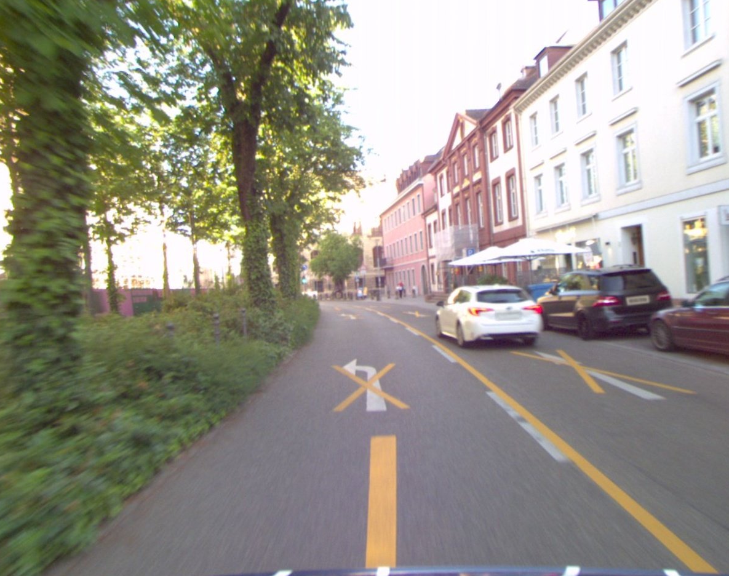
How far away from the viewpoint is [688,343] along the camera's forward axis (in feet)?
31.5

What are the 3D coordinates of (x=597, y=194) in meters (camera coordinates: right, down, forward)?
(9.26, -3.68, 21.80)

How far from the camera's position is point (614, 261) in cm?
2052

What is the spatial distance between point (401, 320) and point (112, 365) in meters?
19.2

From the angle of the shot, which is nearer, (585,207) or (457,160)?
(585,207)

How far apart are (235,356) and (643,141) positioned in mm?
15657

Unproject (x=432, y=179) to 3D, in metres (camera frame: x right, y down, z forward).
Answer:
(6.59, -10.33, 53.08)

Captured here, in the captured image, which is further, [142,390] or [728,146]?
[728,146]

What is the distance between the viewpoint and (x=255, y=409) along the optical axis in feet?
26.0

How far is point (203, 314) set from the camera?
15066 mm

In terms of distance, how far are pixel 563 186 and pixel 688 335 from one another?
16682 mm

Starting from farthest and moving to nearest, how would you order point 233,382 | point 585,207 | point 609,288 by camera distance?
point 585,207 > point 609,288 > point 233,382

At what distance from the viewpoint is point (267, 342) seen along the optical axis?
12.8m

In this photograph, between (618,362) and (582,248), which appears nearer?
(618,362)

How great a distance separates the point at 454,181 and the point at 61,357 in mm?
39261

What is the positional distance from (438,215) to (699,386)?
41.3 m

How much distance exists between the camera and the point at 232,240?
38.9m

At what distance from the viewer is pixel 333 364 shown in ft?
38.9

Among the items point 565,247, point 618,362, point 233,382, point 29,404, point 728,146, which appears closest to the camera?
point 29,404

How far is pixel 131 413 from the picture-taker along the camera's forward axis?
20.5 feet

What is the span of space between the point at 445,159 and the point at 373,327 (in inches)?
998

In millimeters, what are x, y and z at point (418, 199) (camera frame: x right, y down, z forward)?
(5590, -8970, 56358)

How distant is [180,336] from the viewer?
1154 cm
